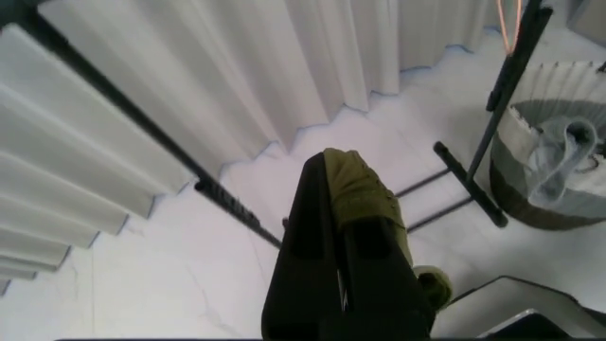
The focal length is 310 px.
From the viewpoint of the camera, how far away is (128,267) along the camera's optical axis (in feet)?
4.71

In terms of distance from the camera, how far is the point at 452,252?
1113 mm

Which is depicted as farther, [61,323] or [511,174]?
[61,323]

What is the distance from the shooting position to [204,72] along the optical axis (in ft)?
3.60

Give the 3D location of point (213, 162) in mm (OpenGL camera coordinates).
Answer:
(-423, 44, -1479)

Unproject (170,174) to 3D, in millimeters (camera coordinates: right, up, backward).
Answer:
(-626, -15, -1468)

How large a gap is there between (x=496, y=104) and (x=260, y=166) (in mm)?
1020

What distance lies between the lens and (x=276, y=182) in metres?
1.45

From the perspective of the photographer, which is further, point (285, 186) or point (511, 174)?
point (285, 186)

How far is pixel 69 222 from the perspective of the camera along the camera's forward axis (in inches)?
55.08

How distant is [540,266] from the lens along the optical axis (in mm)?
1024

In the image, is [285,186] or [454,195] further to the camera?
[285,186]

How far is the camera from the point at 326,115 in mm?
1487

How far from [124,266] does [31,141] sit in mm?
683

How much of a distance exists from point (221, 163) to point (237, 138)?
19.9 centimetres

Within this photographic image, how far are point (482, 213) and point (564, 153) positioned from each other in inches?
20.68

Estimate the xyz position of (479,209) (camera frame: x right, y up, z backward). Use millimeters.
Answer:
(677, -145, -1158)

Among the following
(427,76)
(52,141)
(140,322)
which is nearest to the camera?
(52,141)

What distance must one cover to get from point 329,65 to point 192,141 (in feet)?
2.22

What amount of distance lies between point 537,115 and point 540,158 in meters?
0.38

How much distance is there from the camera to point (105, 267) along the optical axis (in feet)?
4.82

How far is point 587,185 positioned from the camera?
777mm

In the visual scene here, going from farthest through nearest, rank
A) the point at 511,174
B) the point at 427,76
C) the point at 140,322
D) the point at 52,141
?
the point at 427,76, the point at 140,322, the point at 52,141, the point at 511,174
